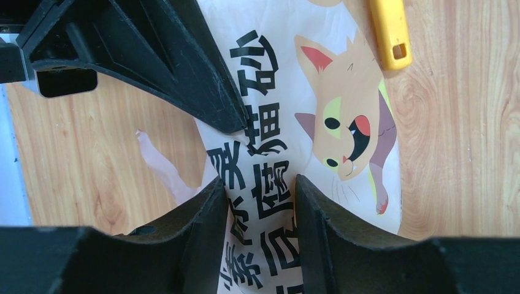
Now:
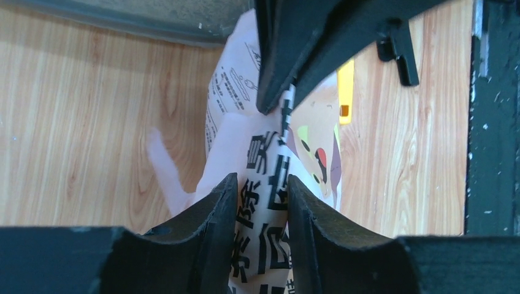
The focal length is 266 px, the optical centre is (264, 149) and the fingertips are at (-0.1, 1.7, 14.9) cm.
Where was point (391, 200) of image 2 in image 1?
[494, 142]
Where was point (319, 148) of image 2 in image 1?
[358, 116]
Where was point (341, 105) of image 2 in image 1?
[395, 45]
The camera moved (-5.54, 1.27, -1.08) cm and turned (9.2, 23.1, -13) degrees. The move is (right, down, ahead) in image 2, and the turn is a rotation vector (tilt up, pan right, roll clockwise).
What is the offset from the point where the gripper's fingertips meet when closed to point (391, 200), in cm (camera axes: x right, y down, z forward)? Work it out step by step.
Match in image 1: (494, 142)
Lens distortion: small
Corrected for the turn = (494, 142) rotated by (-9.2, -23.1, 13) degrees = (345, 214)
Parallax in x = 345 − 391 = -46 px
Pixels from centre = 345 − 264 = 81 px
Depth = (focal length × move right − pixels from centre × move ahead) / parallax = (266 × (-5.54) − 81 × (-1.08)) / (-46) = (-1473.64 − (-87.48)) / (-46) = -1386.16 / (-46) = 30.1 cm
Right of the camera = (x − centre x) × depth / focal length = (391 − 264) × 30.1 / 266 = 14.4 cm
Down from the camera = (y − centre y) × depth / focal length = (200 − 149) × 30.1 / 266 = 5.8 cm
From the fingertips = (right, down, depth) − fingertips = (14.4, 5.8, 30.1) − (-0.1, 1.7, 14.9) = (14.5, 4.1, 15.2) cm
Between the fingers? no
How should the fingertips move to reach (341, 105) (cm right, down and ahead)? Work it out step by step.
Match in image 1: (395, 45)
Lens distortion: small
Corrected for the turn = (395, 45) rotated by (-9.2, -23.1, 13) degrees = (289, 116)
Parallax in x = 289 − 341 = -52 px
Pixels from centre = 289 − 264 = 25 px
Depth = (focal length × move right − pixels from centre × move ahead) / parallax = (266 × (-5.54) − 25 × (-1.08)) / (-52) = (-1473.64 − (-27)) / (-52) = -1446.64 / (-52) = 27.8 cm
Right of the camera = (x − centre x) × depth / focal length = (341 − 264) × 27.8 / 266 = 8.0 cm
Down from the camera = (y − centre y) × depth / focal length = (105 − 149) × 27.8 / 266 = -4.6 cm
From the fingertips = (right, down, depth) − fingertips = (8.0, -4.6, 27.8) − (-0.1, 1.7, 14.9) = (8.1, -6.3, 12.9) cm
Between the fingers? no
